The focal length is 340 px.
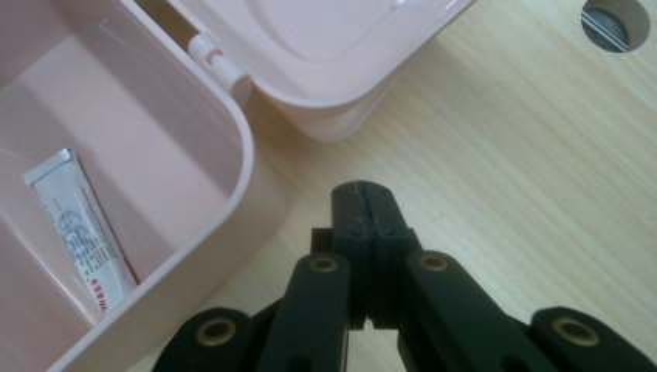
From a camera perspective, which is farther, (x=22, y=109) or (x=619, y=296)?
(x=22, y=109)

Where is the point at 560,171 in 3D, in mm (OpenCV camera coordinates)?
(158, -10, 227)

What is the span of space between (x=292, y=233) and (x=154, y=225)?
0.302ft

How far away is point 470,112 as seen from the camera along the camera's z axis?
0.23 meters

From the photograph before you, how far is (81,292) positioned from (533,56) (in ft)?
1.14

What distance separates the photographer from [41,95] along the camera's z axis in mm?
239

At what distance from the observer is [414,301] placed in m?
0.07

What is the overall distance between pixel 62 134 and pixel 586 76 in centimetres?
37.1

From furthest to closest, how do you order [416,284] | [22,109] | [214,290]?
[22,109], [214,290], [416,284]

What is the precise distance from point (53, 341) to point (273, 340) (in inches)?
9.55

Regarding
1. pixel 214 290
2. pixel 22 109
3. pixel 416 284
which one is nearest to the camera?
pixel 416 284

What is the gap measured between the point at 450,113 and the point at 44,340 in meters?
0.30

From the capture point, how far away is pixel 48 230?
8.81 inches

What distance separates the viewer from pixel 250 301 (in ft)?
0.71

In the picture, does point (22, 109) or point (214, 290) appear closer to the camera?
point (214, 290)

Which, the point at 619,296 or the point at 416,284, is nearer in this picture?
the point at 416,284

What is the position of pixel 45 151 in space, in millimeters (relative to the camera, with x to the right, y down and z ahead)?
(-196, -24, 232)

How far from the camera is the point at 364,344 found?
211mm

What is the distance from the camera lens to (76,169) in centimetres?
22.9

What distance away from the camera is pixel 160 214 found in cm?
22.4

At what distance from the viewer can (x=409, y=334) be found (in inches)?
2.77

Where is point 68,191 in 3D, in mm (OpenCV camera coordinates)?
(-175, 4, 226)

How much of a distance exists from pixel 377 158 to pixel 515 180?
0.09 m
